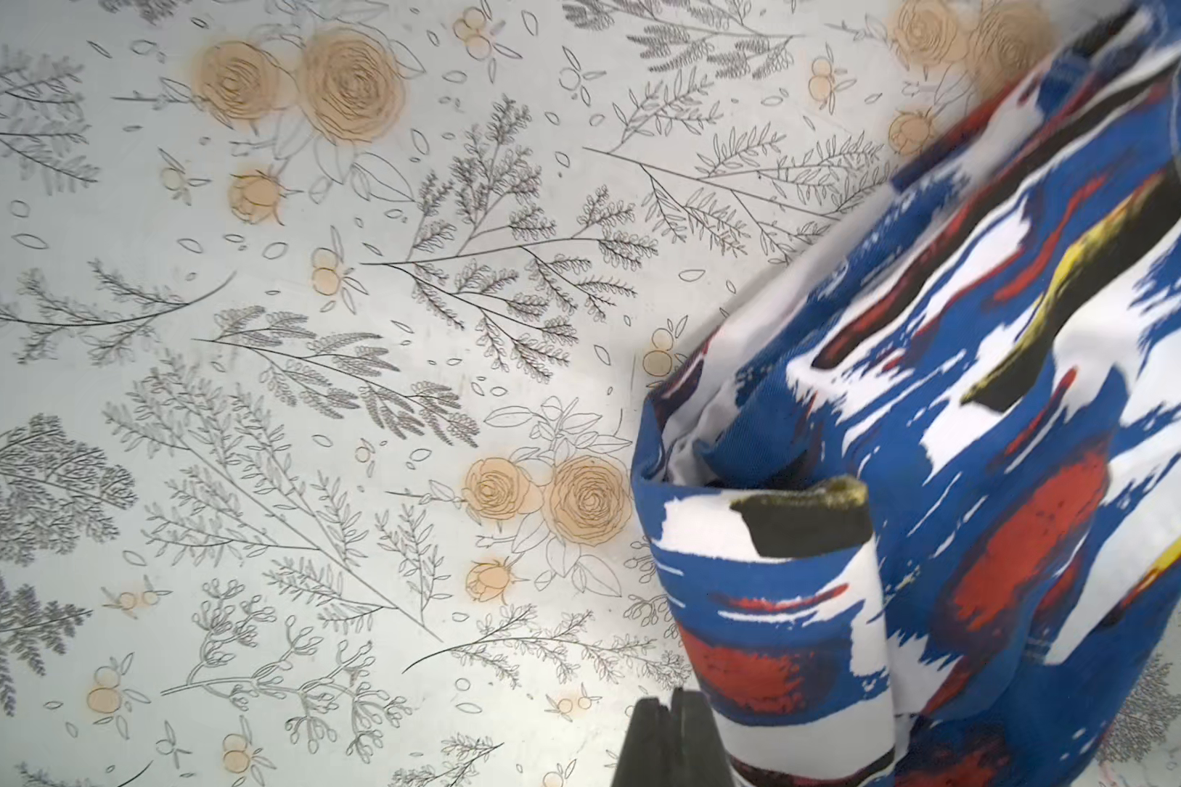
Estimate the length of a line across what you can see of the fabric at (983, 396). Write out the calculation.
Real span: about 23.4 cm
Edge pixels: (854, 245), (1169, 615)
Span in pixels = sqrt((1169 - 854)^2 + (615 - 245)^2) = 486 px
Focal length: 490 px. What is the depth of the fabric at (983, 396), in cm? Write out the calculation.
Distance = focal length * real span / span in pixels = 490 * 23.4 / 486 = 23.6 cm
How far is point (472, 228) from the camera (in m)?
0.203
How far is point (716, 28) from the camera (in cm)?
20.3
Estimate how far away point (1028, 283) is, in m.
0.204
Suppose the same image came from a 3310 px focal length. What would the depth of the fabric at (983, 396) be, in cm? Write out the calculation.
Distance = focal length * real span / span in pixels = 3310 * 23.4 / 486 = 159.4 cm
